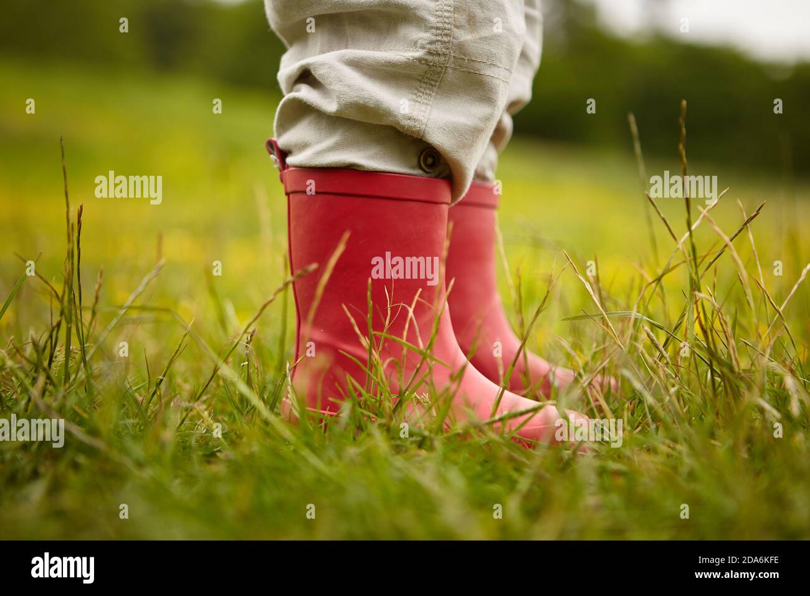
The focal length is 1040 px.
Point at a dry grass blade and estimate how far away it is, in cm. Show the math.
Location: (595, 301)
Edges: (564, 250), (624, 348)
Size in pixels = √((624 − 564)² + (348 − 250)²) = 115 px
Physical size ≈ 6.8 cm
Depth = focal length × physical size ÷ size in pixels = 1040 × 6.8 ÷ 115 = 61.5 cm
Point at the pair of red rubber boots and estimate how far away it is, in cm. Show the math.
Location: (405, 302)
Edges: (267, 144), (529, 441)
Size in pixels = √((529 − 267)² + (441 − 144)²) = 396 px
Physical size ≈ 24.4 cm
Depth = focal length × physical size ÷ size in pixels = 1040 × 24.4 ÷ 396 = 64.1 cm
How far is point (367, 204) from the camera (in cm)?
62.1
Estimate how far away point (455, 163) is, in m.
0.62
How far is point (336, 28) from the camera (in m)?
0.61
